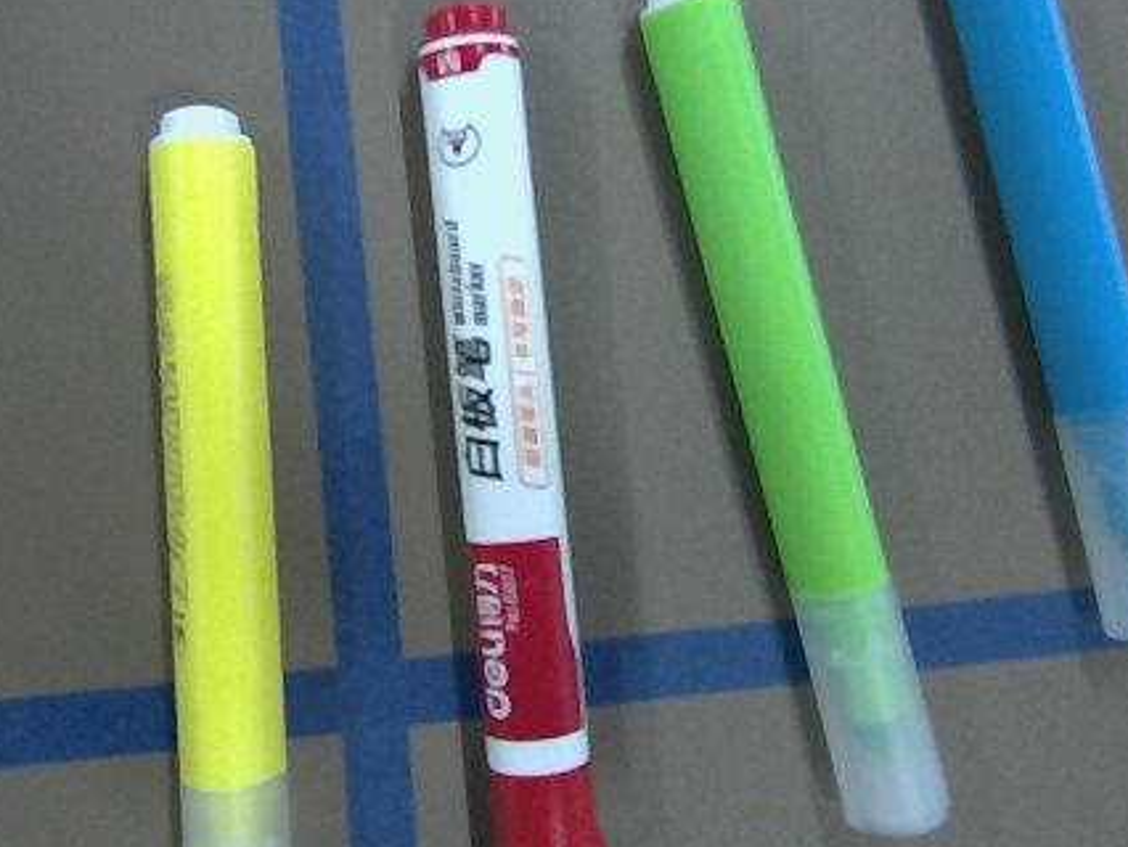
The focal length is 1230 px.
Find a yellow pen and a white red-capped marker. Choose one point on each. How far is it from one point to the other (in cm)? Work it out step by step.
Yellow pen: at (218, 490), depth ≈ 17.7 cm
White red-capped marker: at (504, 469), depth ≈ 17.9 cm
Gap across the image ≈ 4.1 cm
Depth gap = 17.9 − 17.7 = 0.2 cm
Total distance = √(gap across the image² + depth gap²) = √(4.1² + 0.2²) = 4.1 cm
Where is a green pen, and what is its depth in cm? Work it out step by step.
Pixel: (779, 416)
Edge pixels: (743, 417), (840, 391)
Apparent span = √((840 − 743)² + (417 − 391)²) = 100 px
Real span ≈ 1.5 cm
Distance from the camera = focal length × real span / apparent span = 1230 × 1.5 / 100 = 18.4 cm
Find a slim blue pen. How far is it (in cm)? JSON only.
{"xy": [1055, 205], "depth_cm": 19.0}
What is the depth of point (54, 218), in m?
0.192
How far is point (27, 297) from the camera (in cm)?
19.0
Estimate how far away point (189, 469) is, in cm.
17.7
